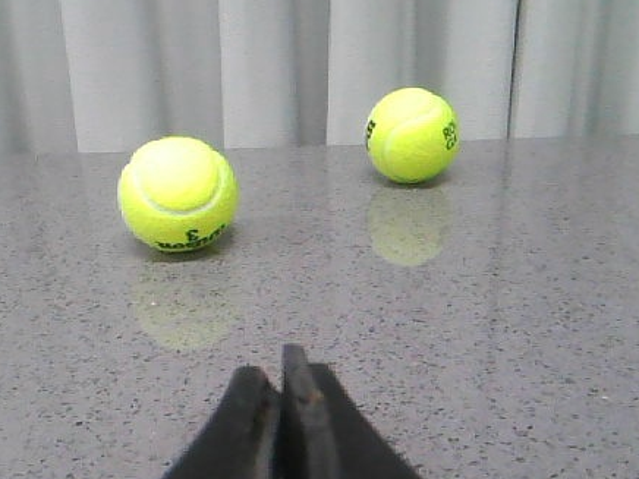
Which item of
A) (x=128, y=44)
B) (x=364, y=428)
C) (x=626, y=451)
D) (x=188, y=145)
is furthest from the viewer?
(x=128, y=44)

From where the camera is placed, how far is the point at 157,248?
1.381 ft

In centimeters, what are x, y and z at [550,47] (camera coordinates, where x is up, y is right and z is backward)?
(16.7, 20.0, -64.5)

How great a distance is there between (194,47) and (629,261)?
1.380 ft

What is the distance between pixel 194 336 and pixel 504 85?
43.7 centimetres

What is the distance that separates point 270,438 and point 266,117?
22.85 inches

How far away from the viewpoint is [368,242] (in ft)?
1.429

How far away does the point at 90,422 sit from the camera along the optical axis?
26.9cm

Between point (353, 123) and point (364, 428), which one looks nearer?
point (364, 428)

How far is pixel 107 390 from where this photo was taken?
0.289 metres

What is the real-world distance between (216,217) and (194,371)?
13.0cm

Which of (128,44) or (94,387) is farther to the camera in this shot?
(128,44)

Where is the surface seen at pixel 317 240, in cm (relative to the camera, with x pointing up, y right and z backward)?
(-0.1, -0.1, -44.1)

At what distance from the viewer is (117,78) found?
0.651 m

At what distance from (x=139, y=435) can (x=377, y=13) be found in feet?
1.542

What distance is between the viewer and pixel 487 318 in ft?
1.116

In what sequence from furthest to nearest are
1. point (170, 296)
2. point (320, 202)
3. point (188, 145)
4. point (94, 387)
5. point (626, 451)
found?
point (320, 202) > point (188, 145) > point (170, 296) > point (94, 387) > point (626, 451)

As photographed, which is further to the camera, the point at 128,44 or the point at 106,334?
the point at 128,44

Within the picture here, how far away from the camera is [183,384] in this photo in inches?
11.52

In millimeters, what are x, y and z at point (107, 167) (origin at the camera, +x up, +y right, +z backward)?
(63, -186, -623)

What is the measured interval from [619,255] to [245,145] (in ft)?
1.201

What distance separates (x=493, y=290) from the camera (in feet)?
1.204

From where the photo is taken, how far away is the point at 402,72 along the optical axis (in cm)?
65.5
